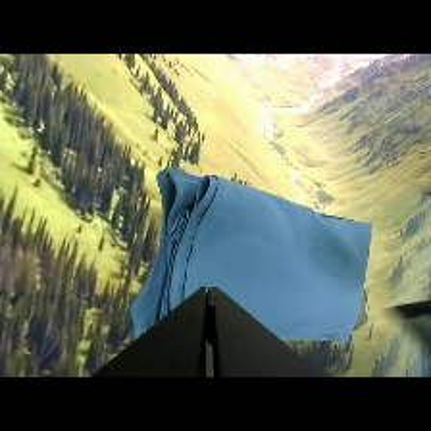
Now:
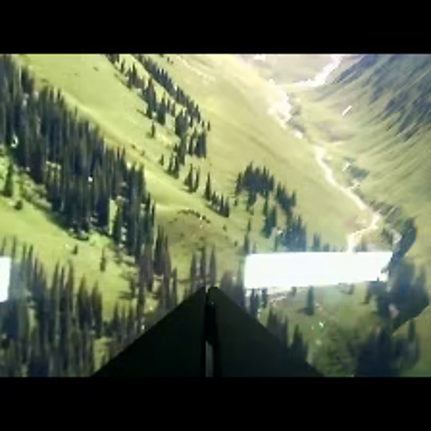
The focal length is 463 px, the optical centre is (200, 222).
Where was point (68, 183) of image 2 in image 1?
[81, 170]
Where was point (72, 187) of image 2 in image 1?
[84, 174]
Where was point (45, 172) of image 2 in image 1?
[63, 157]
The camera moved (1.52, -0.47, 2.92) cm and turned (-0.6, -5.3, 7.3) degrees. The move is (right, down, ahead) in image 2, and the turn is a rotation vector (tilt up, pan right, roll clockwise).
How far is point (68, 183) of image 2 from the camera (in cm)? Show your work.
In image 1: (81, 170)
Lens distortion: small
With the camera's turn undone = (81, 170) rotated by (0.6, 5.3, -7.3) degrees = (120, 179)
Shift in x = 120 - 68 = 52 px
Pixels from centre = 120 - 200 = -80 px
Depth = (focal length * move right - pixels from centre * move ahead) / shift = (463 * 1.52 - (-80) * 2.92) / 52 = (703.76 - (-233.6)) / 52 = 937.36 / 52 = 18.0 cm
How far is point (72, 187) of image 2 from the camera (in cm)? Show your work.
In image 1: (84, 174)
Lens distortion: small
With the camera's turn undone = (84, 174) rotated by (0.6, 5.3, -7.3) degrees = (123, 182)
Shift in x = 123 - 72 = 51 px
Pixels from centre = 123 - 200 = -77 px
Depth = (focal length * move right - pixels from centre * move ahead) / shift = (463 * 1.52 - (-77) * 2.92) / 51 = (703.76 - (-224.84)) / 51 = 928.6 / 51 = 18.2 cm
